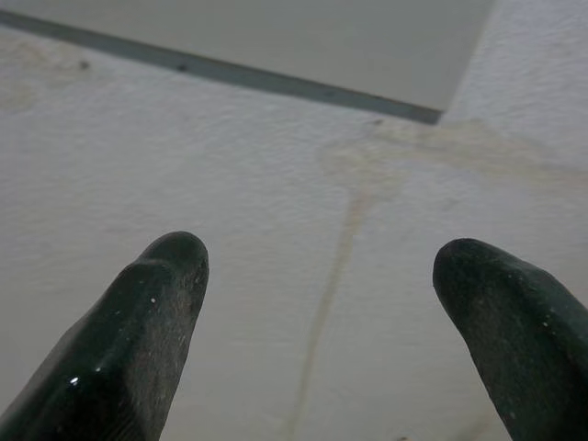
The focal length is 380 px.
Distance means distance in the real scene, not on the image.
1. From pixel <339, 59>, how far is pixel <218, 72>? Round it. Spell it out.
seven centimetres
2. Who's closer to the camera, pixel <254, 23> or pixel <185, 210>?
pixel <254, 23>
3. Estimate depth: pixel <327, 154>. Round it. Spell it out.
twenty-three centimetres
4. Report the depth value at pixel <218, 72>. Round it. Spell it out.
twenty-one centimetres
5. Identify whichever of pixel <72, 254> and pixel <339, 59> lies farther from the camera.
pixel <72, 254>
